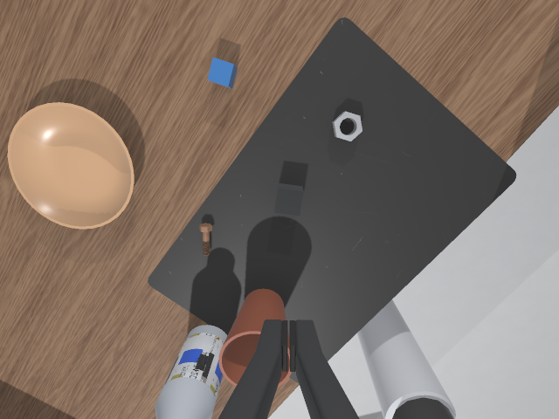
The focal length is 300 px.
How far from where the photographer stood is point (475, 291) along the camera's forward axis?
1.243m

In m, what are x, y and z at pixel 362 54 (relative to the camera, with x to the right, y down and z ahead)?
(0.080, -0.149, 0.291)

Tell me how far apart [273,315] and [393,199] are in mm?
179

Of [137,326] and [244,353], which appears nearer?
[244,353]

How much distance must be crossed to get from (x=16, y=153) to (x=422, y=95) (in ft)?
1.361

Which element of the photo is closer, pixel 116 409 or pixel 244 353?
pixel 244 353

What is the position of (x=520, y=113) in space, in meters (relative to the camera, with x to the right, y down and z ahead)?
(0.240, -0.096, 0.302)

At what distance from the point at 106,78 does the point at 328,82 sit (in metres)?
0.224

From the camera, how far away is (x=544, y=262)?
3.923ft

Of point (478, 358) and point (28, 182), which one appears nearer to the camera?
point (28, 182)

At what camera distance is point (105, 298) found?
379 mm

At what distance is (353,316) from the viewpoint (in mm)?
373

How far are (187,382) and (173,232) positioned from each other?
157mm

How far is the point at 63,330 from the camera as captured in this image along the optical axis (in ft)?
1.294

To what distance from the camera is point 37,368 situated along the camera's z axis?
0.414 metres

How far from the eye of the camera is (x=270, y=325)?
126 millimetres

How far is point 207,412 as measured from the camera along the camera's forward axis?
0.294 m
